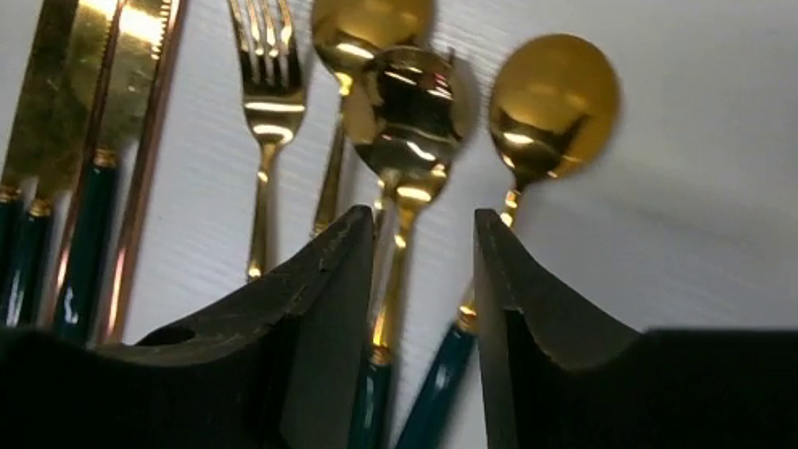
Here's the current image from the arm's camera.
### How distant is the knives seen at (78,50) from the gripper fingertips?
17.0 centimetres

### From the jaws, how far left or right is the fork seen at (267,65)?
left: 5.7 centimetres

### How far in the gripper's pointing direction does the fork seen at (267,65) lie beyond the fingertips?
8.1 centimetres

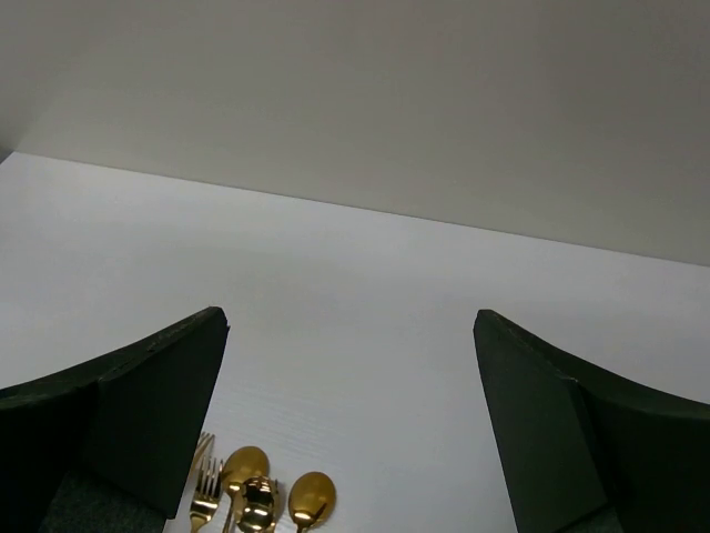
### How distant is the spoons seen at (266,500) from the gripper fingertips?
30.0 centimetres

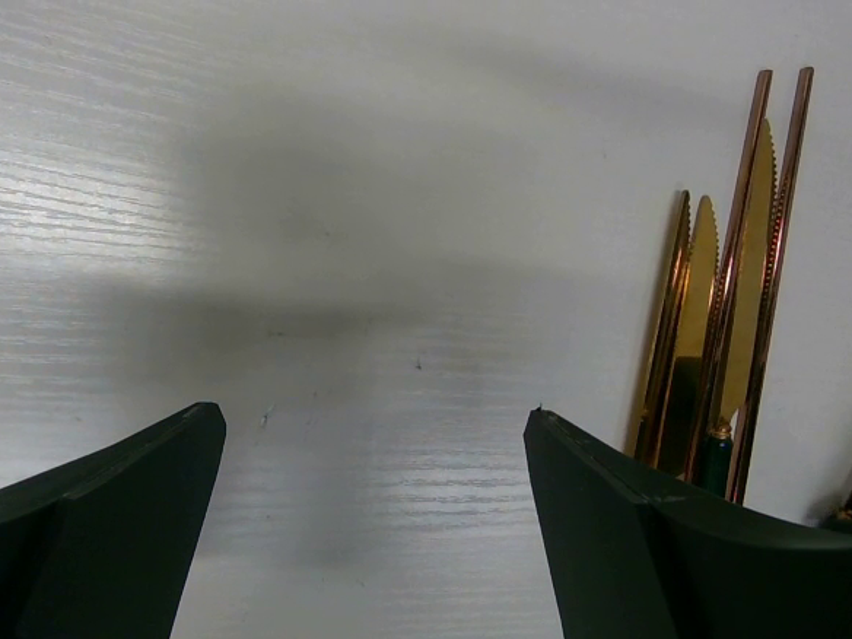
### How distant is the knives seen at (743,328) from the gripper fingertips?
15.7 centimetres

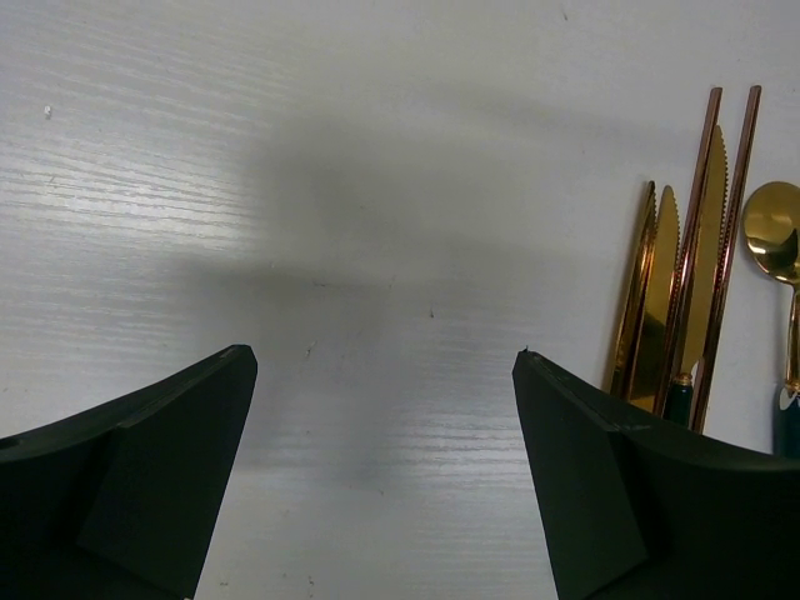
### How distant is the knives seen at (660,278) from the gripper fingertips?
14.3 centimetres

